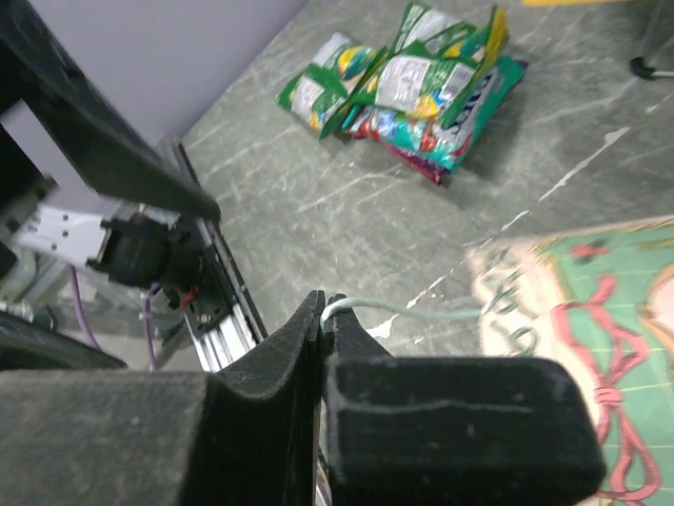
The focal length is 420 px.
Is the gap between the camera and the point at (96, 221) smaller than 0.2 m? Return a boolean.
False
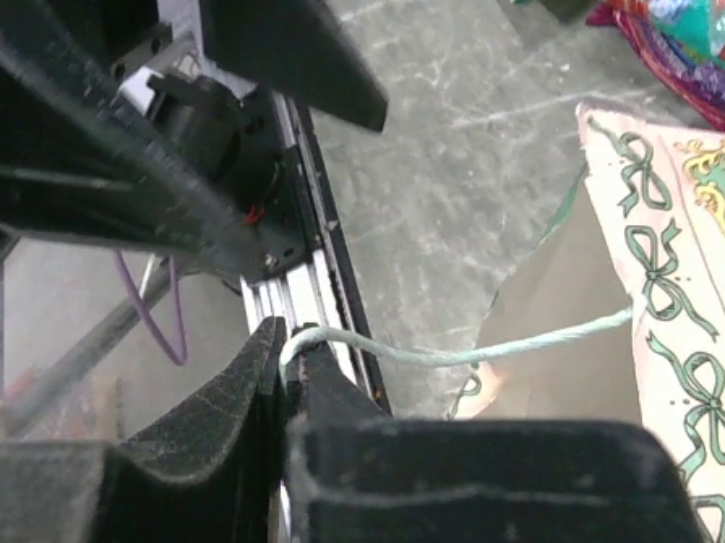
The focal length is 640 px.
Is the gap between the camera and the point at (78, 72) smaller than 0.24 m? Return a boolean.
True
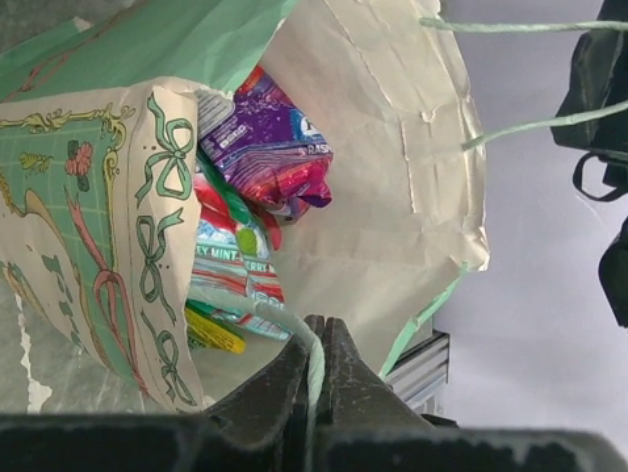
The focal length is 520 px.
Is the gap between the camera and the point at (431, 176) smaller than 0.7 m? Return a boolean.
True
